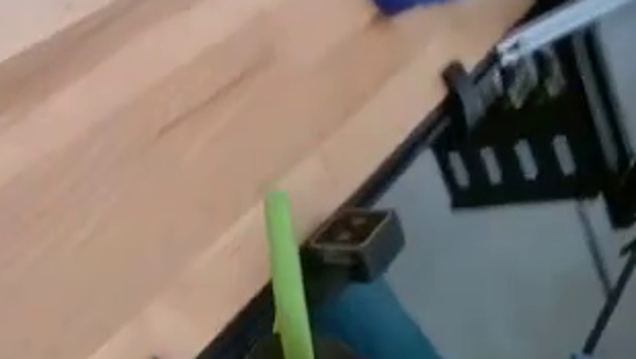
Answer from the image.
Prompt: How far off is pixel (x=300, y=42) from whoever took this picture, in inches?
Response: 18.3 in

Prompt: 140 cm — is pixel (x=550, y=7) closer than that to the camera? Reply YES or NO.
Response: YES

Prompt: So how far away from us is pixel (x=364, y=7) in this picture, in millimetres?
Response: 521 mm

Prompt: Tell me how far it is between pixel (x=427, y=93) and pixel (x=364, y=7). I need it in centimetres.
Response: 10.0 cm

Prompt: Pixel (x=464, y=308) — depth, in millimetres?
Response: 2302 mm

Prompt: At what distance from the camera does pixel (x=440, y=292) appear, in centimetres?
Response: 219.9 cm

